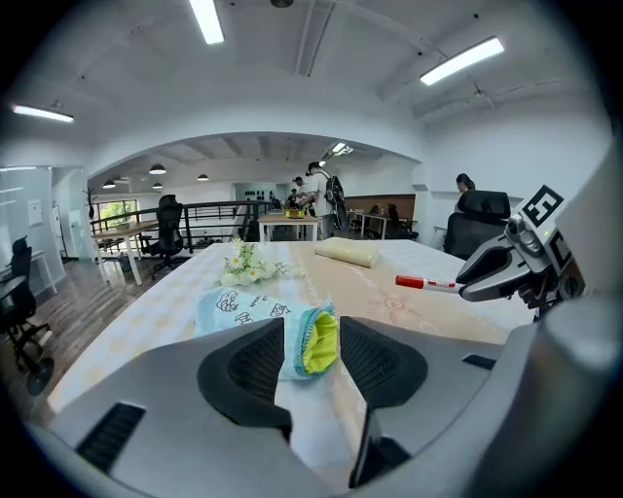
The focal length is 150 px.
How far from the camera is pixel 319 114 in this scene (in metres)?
2.156

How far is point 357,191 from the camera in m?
5.248

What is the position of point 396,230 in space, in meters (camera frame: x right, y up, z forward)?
(2.192, 0.470, 3.434)

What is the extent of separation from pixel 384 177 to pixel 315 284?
4891 millimetres

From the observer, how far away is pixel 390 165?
3770mm

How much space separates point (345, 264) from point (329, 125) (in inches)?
115.21

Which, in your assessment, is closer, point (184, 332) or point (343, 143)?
point (184, 332)

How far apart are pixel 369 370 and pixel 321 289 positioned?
0.286 metres

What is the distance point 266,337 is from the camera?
0.073 metres

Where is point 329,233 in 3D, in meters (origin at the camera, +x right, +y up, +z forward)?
(0.310, 0.240, 2.405)

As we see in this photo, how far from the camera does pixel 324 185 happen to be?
7.335 ft

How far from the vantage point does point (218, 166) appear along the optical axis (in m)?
4.215

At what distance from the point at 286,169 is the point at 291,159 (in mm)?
430

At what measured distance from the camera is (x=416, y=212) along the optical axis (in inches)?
126.11

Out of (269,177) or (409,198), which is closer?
(409,198)

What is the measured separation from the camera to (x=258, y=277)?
34.8 centimetres

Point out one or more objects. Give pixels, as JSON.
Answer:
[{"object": "pouch", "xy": [251, 308]}]

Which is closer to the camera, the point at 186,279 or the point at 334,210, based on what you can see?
the point at 186,279
